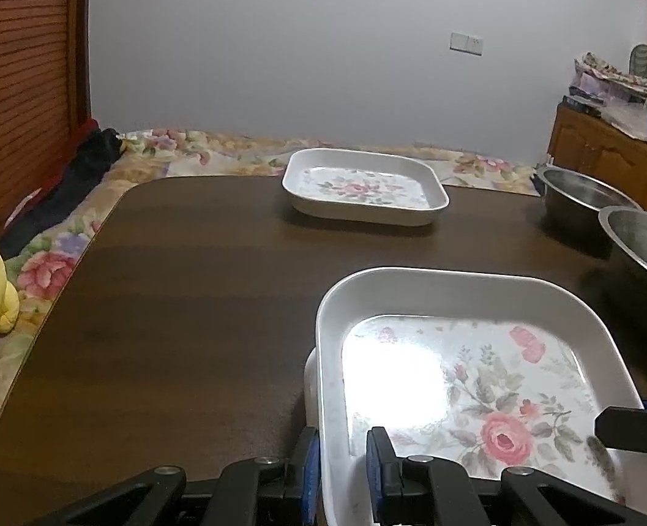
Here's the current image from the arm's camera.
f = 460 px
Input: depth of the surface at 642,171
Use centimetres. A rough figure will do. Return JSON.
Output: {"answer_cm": 155}
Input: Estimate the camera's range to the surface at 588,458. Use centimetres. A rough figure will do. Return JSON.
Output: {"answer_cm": 17}
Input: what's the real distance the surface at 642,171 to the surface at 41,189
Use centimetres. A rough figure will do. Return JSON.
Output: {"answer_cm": 212}
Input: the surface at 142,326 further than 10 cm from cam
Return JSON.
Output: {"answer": true}
